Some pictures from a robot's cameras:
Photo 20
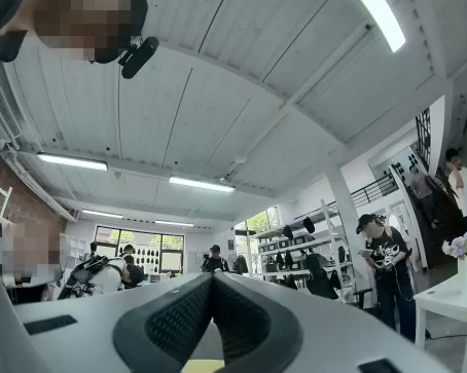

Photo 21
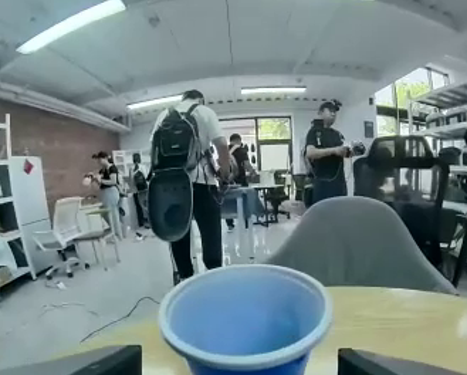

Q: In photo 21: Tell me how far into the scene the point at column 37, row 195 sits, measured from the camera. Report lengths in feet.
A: about 8.1 feet
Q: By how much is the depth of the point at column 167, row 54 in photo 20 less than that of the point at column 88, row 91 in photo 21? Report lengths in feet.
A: 9.1 feet
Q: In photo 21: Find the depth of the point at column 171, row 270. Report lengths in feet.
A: about 7.5 feet
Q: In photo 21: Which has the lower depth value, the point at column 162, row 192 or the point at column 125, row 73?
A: the point at column 162, row 192
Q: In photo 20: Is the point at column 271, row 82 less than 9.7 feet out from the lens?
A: yes
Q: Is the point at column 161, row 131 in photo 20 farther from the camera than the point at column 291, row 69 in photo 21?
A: no
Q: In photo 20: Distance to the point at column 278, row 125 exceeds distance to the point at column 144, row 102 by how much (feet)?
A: about 1.9 feet
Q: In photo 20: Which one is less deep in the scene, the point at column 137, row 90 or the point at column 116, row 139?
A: the point at column 137, row 90
